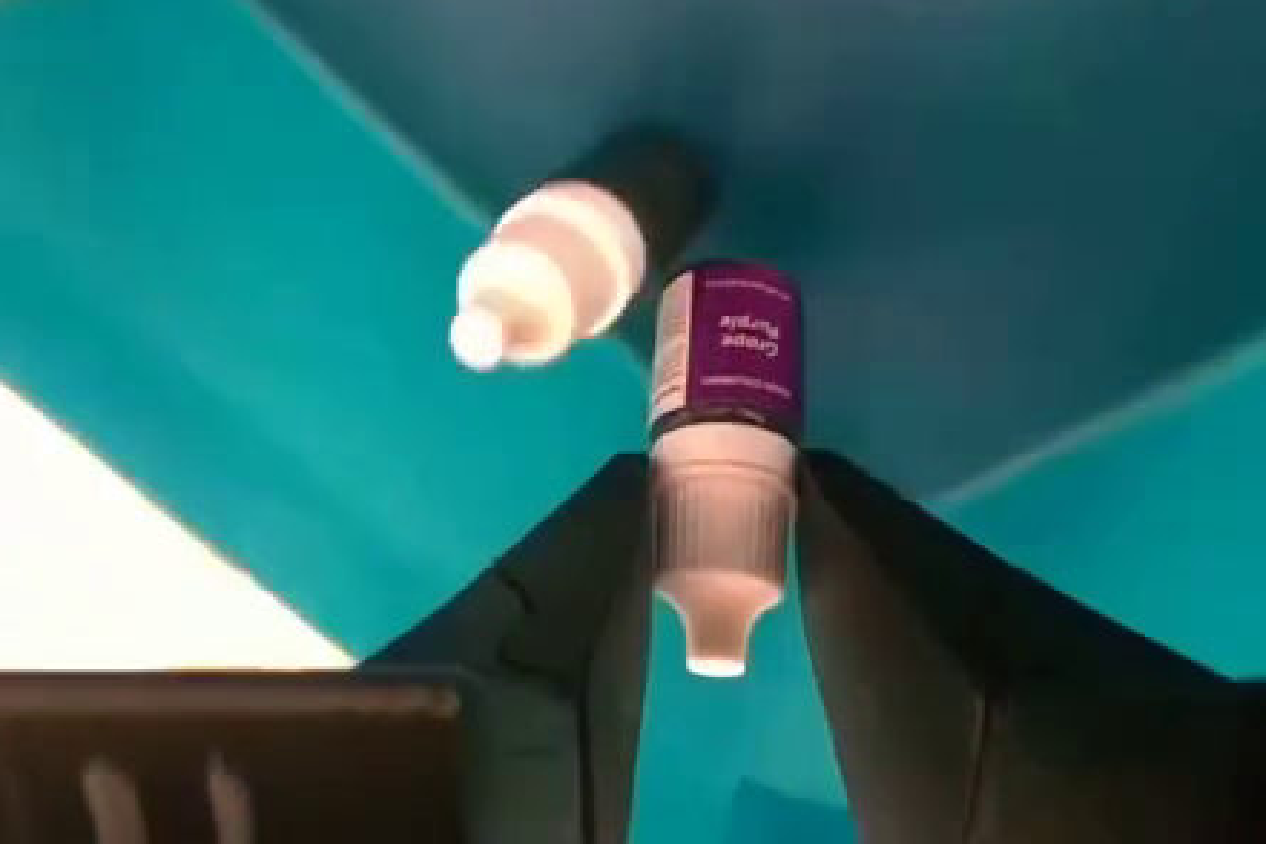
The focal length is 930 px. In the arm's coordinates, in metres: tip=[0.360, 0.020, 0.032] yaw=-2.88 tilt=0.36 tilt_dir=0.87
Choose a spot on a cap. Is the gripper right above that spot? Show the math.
Cap: pixel (719, 500)
Spot straight below the gripper: (733, 498)
Offset right in the picture ≈ 0.000 m
Offset up in the picture ≈ 0.008 m
Picture right, in the arm's axes = (cos(yaw), sin(yaw)) = (cos(-2.88), sin(-2.88)) = (-0.966, -0.259)
Picture up, in the arm's axes = (-sin(yaw), cos(yaw)) = (0.259, -0.966)
Move = offset right · picture right + offset up · picture up = 0.000 · (-0.966, -0.259) + 0.008 · (0.259, -0.966) = (0.002, -0.008) m
Target = tip + move = (0.360, 0.020) + (0.002, -0.008) = (0.362, 0.012) m
Distance to move = √(0.002² + (-0.008)²) = 0.008 m
Lined up (within 0.02 m)? 0.008 < 0.02, so yes
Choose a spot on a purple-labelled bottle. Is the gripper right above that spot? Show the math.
Purple-labelled bottle: pixel (724, 357)
Spot straight below the gripper: (733, 498)
Offset right in the picture ≈ -0.003 m
Offset up in the picture ≈ 0.017 m
Picture right, in the arm's axes = (cos(yaw), sin(yaw)) = (cos(-2.88), sin(-2.88)) = (-0.966, -0.259)
Picture up, in the arm's axes = (-sin(yaw), cos(yaw)) = (0.259, -0.966)
Move = offset right · picture right + offset up · picture up = -0.003 · (-0.966, -0.259) + 0.017 · (0.259, -0.966) = (0.007, -0.016) m
Target = tip + move = (0.360, 0.020) + (0.007, -0.016) = (0.367, 0.004) m
Distance to move = √(0.007² + (-0.016)²) = 0.017 m
Lined up (within 0.02 m)? 0.017 < 0.02, so yes
